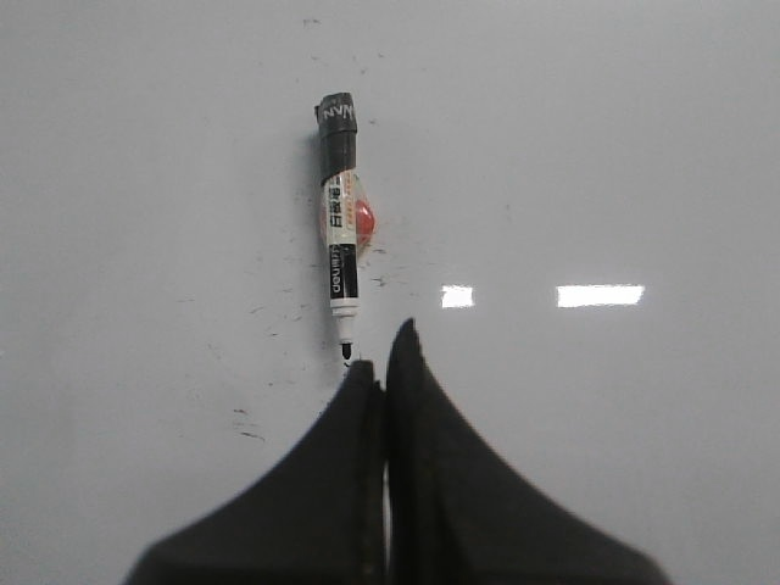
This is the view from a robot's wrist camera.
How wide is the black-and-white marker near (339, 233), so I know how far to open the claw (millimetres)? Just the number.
16
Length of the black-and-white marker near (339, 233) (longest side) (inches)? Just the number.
5.1
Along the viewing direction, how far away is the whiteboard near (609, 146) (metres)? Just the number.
0.339
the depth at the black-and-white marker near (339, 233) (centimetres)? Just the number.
30.7
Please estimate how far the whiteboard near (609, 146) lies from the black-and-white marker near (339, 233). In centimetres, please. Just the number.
16.1
